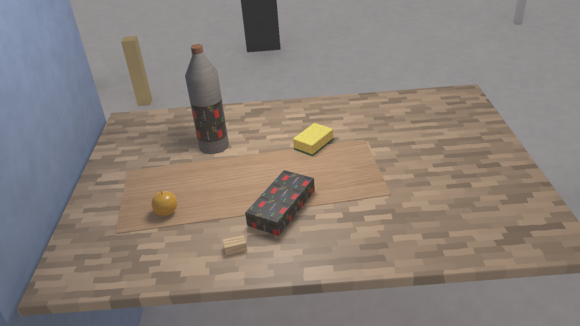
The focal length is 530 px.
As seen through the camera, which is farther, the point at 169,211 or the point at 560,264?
the point at 169,211

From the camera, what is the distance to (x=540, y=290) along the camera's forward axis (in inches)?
79.03

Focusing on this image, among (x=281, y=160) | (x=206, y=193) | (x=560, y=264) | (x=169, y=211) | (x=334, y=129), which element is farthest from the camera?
(x=334, y=129)

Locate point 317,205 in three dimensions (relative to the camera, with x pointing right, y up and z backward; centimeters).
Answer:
(6.8, -10.4, -131.5)

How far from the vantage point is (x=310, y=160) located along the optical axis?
4.837ft

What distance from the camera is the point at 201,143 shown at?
1.529 m

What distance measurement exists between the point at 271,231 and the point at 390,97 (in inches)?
28.89

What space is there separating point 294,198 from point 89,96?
818 millimetres

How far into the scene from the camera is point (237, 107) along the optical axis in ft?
5.785

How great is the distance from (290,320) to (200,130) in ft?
2.823

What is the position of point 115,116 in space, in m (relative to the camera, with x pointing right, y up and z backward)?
(-0.578, 0.155, -1.769)

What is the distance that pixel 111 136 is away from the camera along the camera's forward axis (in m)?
1.660

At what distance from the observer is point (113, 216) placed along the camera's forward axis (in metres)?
1.335

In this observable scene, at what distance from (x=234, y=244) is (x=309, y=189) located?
24.7 cm

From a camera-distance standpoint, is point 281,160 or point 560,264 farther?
point 281,160

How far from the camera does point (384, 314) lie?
6.456ft

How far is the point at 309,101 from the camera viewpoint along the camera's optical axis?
1.759 meters
